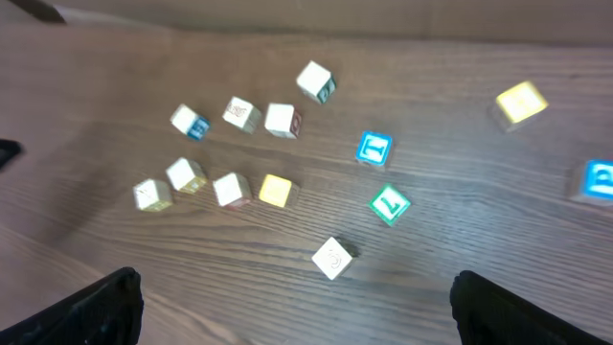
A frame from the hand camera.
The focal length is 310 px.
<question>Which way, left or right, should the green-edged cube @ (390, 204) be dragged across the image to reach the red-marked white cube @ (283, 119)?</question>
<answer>Left.</answer>
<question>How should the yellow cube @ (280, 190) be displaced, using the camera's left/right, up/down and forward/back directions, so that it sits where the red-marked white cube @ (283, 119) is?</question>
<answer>Right 0.003 m, up 0.079 m, forward 0.017 m.</answer>
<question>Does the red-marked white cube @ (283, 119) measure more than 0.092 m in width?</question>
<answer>No.</answer>
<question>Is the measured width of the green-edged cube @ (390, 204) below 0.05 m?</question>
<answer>Yes.</answer>
